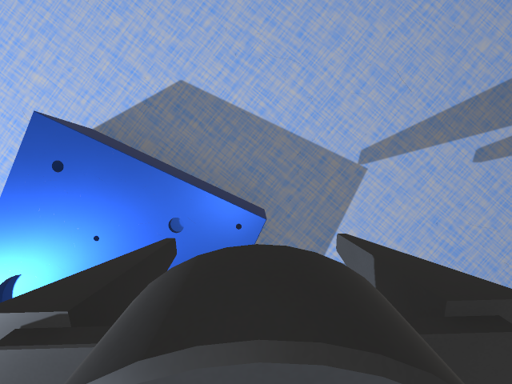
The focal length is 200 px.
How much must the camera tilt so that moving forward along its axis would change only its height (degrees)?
3
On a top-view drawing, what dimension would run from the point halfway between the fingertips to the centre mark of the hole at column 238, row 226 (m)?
0.015
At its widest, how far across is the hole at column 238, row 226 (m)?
0.005
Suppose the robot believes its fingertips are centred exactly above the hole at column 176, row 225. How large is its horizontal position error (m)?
0.062
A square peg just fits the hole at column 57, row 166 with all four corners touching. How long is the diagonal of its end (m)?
0.009
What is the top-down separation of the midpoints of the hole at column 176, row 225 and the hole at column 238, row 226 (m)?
0.048
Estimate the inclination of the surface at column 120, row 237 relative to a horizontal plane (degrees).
0
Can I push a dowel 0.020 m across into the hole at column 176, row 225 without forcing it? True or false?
false
